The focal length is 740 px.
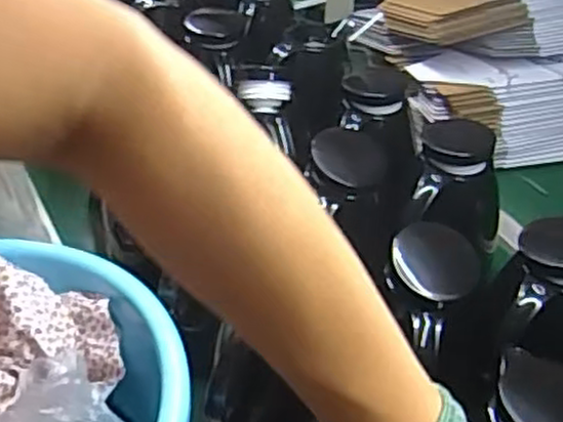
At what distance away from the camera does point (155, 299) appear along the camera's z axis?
2.297 ft

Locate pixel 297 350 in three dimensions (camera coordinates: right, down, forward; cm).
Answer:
(0.7, 5.9, 31.6)

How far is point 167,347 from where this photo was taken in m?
0.647

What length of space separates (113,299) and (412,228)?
0.289 meters

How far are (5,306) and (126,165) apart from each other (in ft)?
1.259

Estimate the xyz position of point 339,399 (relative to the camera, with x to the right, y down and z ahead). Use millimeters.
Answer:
(26, 83, 324)

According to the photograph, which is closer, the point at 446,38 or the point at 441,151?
the point at 441,151

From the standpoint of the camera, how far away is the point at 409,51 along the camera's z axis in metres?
1.115

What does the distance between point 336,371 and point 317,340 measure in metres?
0.017

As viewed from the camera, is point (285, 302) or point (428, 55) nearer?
point (285, 302)

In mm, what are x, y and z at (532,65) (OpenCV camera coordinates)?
(365, -212, 1060)

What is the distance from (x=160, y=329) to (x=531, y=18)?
707 millimetres

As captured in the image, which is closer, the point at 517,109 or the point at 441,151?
the point at 441,151

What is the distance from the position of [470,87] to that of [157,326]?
590mm

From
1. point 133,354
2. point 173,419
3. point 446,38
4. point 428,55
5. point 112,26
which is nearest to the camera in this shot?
point 112,26

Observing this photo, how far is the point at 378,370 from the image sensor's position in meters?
0.321

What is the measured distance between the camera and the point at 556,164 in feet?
3.667

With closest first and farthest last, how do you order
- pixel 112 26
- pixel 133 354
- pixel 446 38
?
pixel 112 26 < pixel 133 354 < pixel 446 38

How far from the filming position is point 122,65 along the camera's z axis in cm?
28.6

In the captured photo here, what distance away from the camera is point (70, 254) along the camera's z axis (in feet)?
2.417

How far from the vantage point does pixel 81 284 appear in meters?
0.728

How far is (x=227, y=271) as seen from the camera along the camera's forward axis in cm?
30.4

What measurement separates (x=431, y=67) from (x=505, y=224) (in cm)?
26.0
